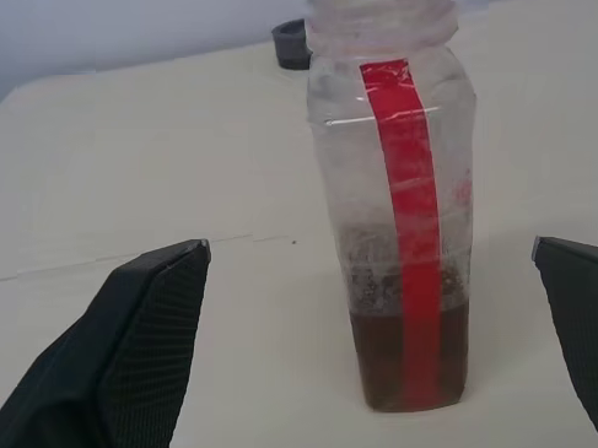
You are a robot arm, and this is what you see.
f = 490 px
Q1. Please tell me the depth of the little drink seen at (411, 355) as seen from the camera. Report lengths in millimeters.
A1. 170 mm.

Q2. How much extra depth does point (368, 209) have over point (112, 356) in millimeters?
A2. 78 mm.

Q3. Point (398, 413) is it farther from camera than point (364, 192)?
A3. Yep.

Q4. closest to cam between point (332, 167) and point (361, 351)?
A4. Point (332, 167).

